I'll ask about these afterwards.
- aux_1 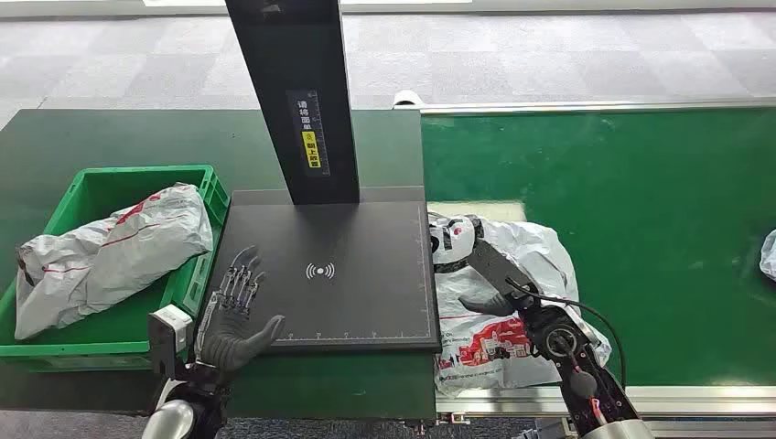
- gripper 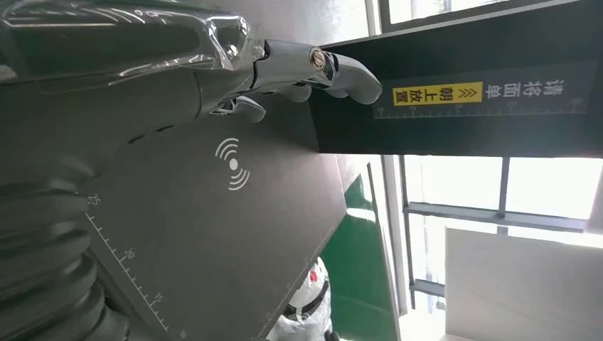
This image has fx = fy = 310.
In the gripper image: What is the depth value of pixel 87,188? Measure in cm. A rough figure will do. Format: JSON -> {"answer_cm": 19}
